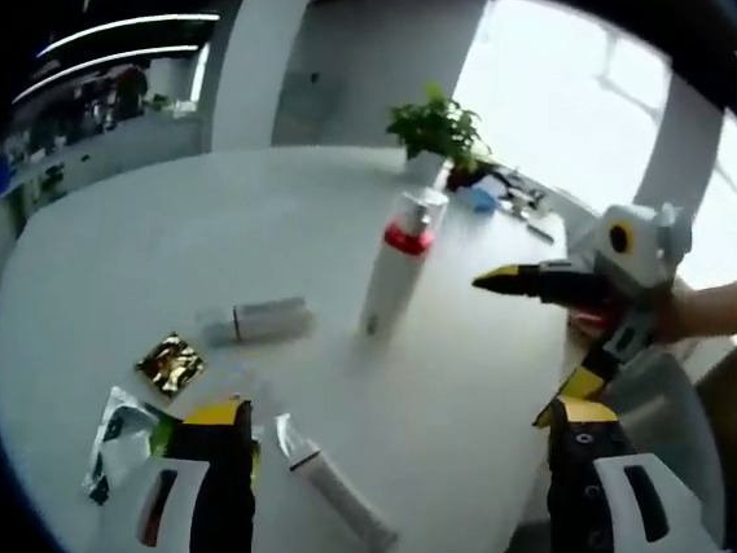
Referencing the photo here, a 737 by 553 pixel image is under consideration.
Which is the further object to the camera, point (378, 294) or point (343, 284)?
point (343, 284)

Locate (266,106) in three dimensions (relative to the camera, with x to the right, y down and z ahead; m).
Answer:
(-1.065, -1.709, 2.256)

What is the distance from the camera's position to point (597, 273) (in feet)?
0.594

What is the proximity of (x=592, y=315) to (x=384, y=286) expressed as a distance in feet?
0.665

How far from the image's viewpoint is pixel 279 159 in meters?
0.847

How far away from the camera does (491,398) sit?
0.256 metres

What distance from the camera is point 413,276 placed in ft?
0.778

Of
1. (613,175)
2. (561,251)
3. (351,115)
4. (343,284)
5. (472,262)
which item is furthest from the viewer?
(351,115)

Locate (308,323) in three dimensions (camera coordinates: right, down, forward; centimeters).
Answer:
(-6.6, 5.1, 29.5)

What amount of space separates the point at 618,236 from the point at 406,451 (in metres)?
0.246

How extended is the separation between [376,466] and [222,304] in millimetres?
235

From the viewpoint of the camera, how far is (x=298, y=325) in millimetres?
280

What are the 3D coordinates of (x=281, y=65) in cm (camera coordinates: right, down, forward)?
(-90.4, -207.9, 202.0)

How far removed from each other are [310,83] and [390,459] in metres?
3.328

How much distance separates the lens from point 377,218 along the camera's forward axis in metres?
0.583

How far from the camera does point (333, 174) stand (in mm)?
811

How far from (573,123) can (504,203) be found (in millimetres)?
1345

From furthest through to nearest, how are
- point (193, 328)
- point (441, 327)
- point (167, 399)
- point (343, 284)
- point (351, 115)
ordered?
point (351, 115) → point (343, 284) → point (441, 327) → point (193, 328) → point (167, 399)

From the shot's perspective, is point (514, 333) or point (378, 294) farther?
point (514, 333)

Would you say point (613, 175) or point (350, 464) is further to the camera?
point (613, 175)

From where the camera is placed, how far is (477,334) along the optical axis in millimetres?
339

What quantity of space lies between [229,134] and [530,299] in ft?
8.964

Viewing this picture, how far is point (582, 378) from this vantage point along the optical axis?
12.2cm
